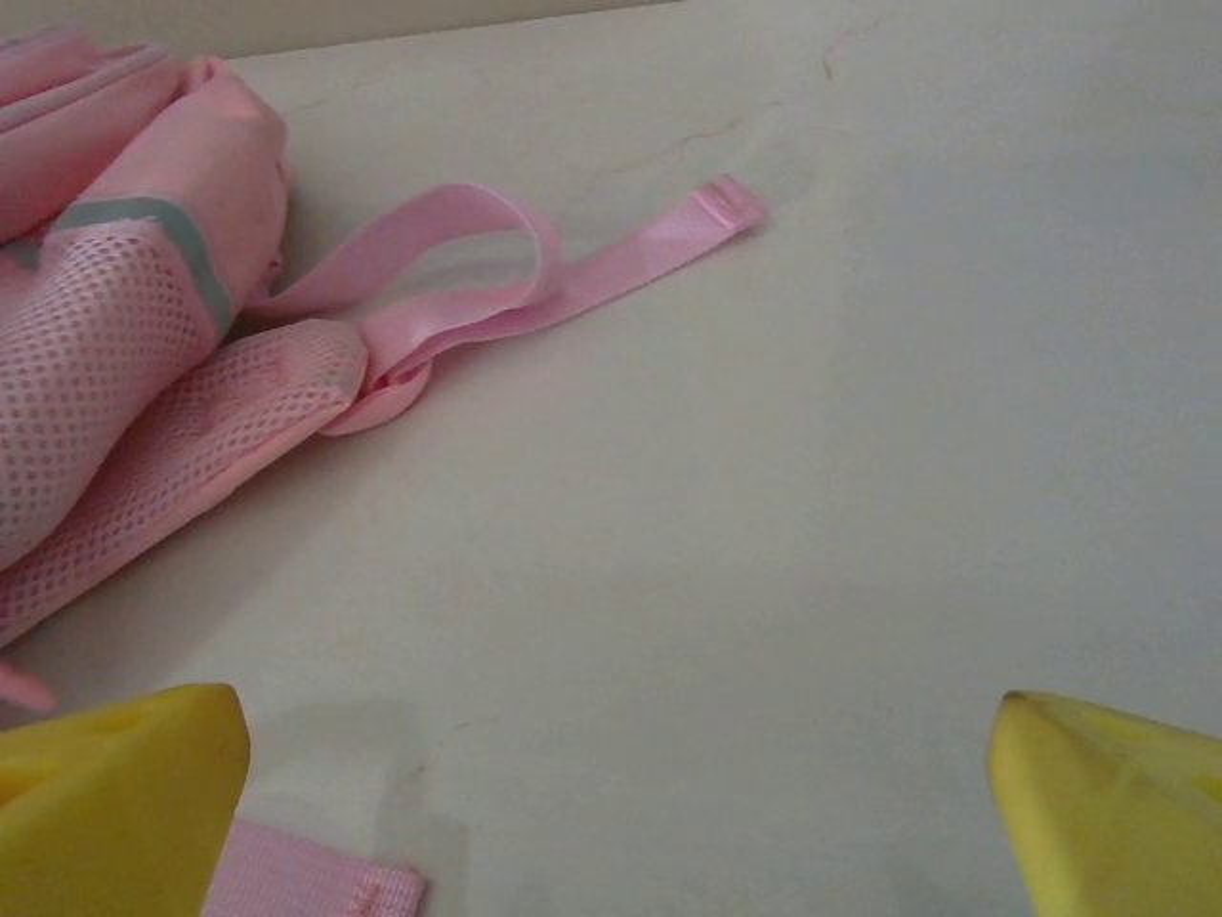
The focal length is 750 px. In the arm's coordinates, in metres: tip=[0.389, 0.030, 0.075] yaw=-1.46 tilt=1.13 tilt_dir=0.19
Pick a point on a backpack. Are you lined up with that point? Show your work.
Backpack: pixel (115, 325)
Where the gripper would land, going straight down: (665, 829)
Gap right in the image ≈ -0.127 m
Gap up in the image ≈ 0.106 m
Image right, in the arm's axes = (cos(yaw), sin(yaw)) = (cos(-1.46), sin(-1.46)) = (0.111, -0.994)
Image up, in the arm's axes = (-sin(yaw), cos(yaw)) = (0.994, 0.111)
Move = gap right × image right + gap up × image up = -0.127 × (0.111, -0.994) + 0.106 × (0.994, 0.111) = (0.091, 0.138) m
New position = tip + move = (0.389, 0.030) + (0.091, 0.138) = (0.480, 0.168) m
Distance to move = √(0.091² + 0.138²) = 0.165 m
Lined up (within 0.02 m)? 0.165 ≥ 0.02, so no
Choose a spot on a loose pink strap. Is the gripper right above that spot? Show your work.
Loose pink strap: pixel (556, 268)
Where the gripper would land, going straight down: (665, 829)
Gap right in the image ≈ -0.027 m
Gap up in the image ≈ 0.160 m
Image right, in the arm's axes = (cos(yaw), sin(yaw)) = (cos(-1.46), sin(-1.46)) = (0.111, -0.994)
Image up, in the arm's axes = (-sin(yaw), cos(yaw)) = (0.994, 0.111)
Move = gap right × image right + gap up × image up = -0.027 × (0.111, -0.994) + 0.160 × (0.994, 0.111) = (0.156, 0.045) m
New position = tip + move = (0.389, 0.030) + (0.156, 0.045) = (0.545, 0.075) m
Distance to move = √(0.156² + 0.045²) = 0.162 m
Lined up (within 0.02 m)? 0.162 ≥ 0.02, so no
